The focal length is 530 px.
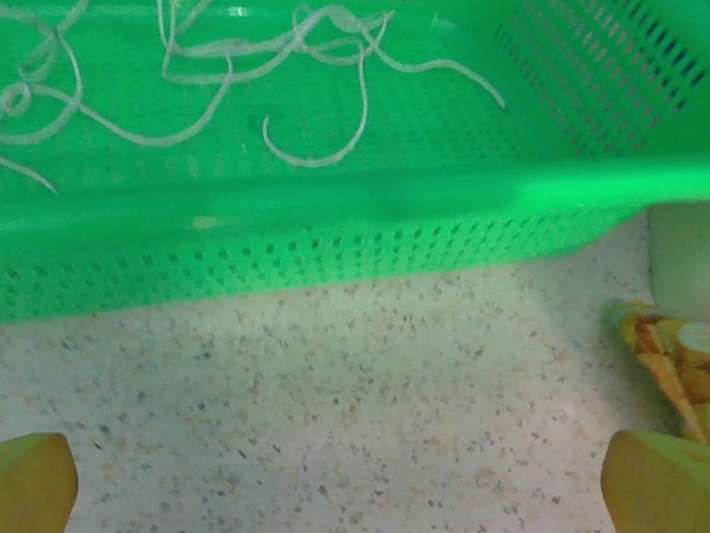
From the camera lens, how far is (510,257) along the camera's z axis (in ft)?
0.80

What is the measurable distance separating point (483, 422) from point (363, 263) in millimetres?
78

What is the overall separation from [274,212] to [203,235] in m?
0.02

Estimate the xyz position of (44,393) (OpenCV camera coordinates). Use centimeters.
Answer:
(-10.8, 4.4, 17.9)

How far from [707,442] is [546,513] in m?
0.06

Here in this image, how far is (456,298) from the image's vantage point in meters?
0.24

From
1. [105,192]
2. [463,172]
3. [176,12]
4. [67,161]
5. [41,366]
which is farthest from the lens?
[176,12]

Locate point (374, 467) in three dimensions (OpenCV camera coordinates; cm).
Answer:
(0.7, 7.2, 19.1)

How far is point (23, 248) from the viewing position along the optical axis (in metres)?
0.11

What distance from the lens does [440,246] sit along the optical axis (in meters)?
0.20

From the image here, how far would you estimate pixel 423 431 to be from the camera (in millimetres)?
202

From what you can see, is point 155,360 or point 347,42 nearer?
point 155,360

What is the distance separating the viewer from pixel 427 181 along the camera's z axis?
0.14 metres

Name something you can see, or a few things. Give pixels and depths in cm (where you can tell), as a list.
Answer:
- patterned orange packet (694,369): 20.8 cm
- green basket (301,231)

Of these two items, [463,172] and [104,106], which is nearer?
[463,172]

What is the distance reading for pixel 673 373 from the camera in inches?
8.33

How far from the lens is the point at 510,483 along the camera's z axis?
19.8 cm

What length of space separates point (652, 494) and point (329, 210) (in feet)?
0.27
